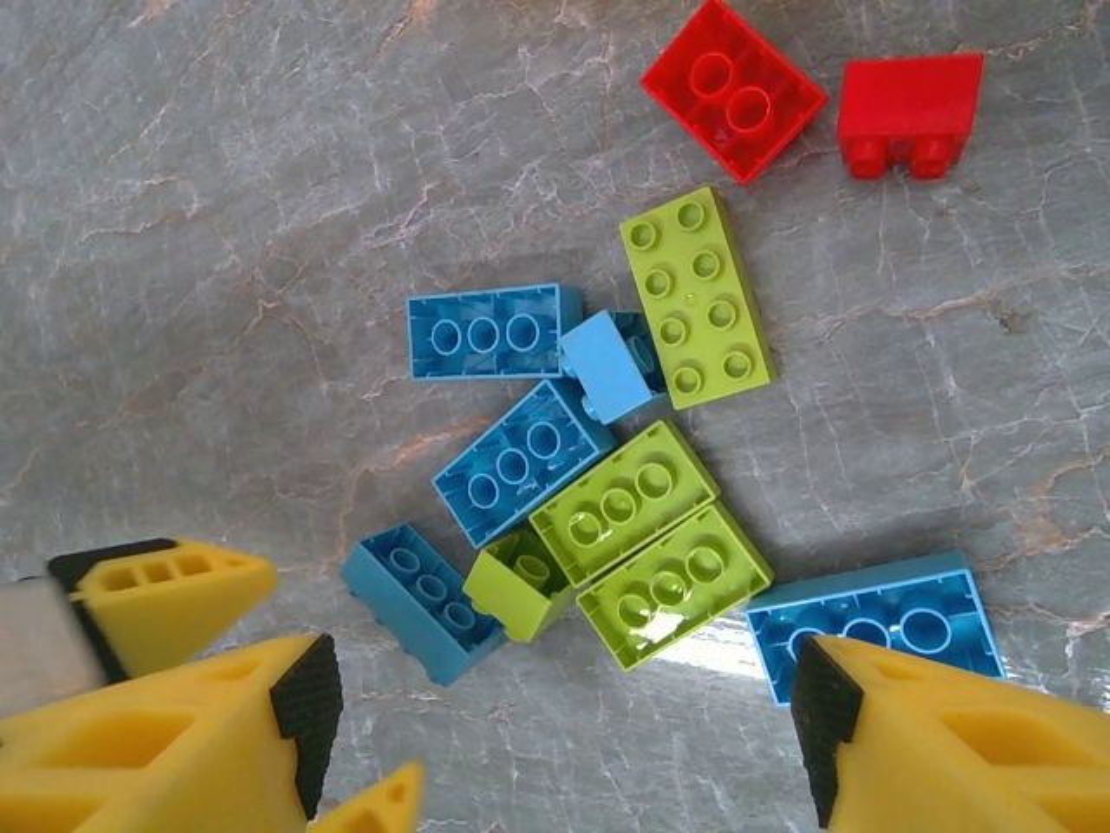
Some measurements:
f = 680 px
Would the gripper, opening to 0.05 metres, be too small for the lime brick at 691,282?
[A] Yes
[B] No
[B] No
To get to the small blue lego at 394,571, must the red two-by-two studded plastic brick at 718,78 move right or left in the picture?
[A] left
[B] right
[A] left
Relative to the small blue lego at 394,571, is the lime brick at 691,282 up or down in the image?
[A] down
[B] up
[B] up
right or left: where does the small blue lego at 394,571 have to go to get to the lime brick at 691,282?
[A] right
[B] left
[A] right
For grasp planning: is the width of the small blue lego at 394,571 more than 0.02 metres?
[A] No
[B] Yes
[B] Yes
